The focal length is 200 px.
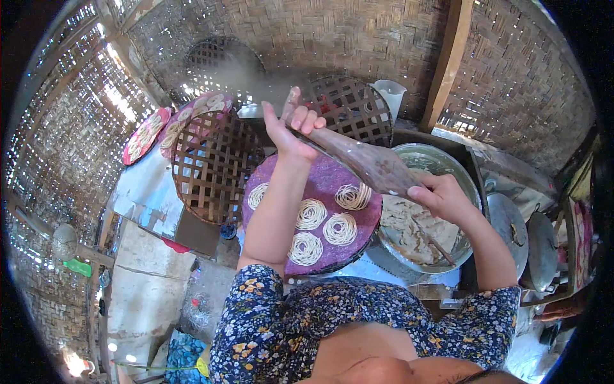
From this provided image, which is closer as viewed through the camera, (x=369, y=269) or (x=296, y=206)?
(x=296, y=206)

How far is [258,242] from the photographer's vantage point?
32.0 cm

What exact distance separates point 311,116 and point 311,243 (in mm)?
278

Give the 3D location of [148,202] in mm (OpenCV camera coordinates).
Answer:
(-554, 33, 522)

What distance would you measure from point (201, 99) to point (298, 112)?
2.306ft

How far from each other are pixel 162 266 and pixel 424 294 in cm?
153.7

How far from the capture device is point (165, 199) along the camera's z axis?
518mm

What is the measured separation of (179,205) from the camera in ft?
1.637

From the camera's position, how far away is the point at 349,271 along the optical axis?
586mm

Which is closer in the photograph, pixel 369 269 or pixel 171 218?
pixel 171 218

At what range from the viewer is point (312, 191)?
501mm

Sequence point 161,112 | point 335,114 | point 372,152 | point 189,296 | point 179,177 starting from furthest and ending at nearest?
point 189,296, point 161,112, point 335,114, point 179,177, point 372,152

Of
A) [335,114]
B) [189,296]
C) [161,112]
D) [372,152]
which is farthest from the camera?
[189,296]

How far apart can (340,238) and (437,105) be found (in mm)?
586

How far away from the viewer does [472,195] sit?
1.597ft

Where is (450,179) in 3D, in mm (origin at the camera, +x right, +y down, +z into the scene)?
(216, -20, 237)

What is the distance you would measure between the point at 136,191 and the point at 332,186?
749mm

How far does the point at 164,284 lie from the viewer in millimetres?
1016

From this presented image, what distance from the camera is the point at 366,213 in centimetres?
45.1

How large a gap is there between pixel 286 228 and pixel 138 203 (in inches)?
24.75

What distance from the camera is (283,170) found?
0.996ft

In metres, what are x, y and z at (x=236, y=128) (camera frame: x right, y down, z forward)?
(-0.260, -0.235, 0.659)
